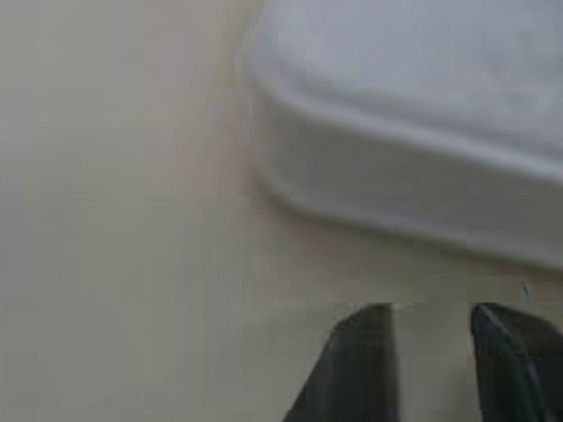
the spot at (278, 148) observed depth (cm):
10.4
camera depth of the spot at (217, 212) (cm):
11.5
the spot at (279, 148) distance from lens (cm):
10.4
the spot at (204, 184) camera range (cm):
11.9
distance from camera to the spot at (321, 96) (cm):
9.4
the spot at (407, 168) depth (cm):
9.6
